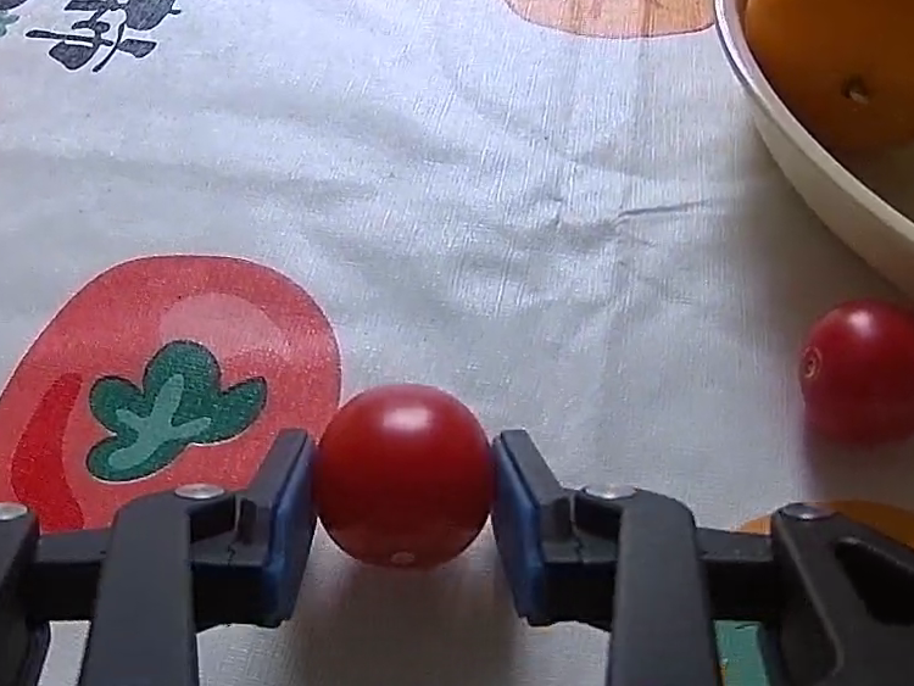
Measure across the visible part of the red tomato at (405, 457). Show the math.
True span ≈ 2.8 cm
Endpoints: (405, 385), (405, 568)
Span in the image = 568 - 385 = 183 px
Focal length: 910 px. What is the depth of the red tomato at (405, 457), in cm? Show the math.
Depth = focal length * true span / span in the image = 910 * 2.8 / 183 = 13.9 cm
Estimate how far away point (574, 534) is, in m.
0.103
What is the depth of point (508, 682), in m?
0.145
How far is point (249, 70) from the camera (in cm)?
27.0
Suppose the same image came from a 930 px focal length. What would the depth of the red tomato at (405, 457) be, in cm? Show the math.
Depth = focal length * true span / span in the image = 930 * 2.8 / 183 = 14.2 cm
